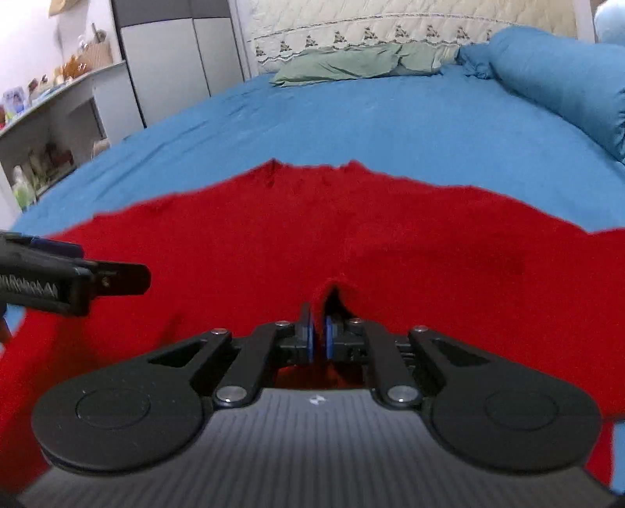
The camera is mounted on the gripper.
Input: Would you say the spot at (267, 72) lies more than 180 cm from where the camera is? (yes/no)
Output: No.
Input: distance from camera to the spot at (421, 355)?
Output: 8 cm.
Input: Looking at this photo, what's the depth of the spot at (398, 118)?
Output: 50 cm.
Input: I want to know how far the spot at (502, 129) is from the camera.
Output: 41 cm.
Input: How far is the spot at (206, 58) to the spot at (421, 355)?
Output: 169 cm.
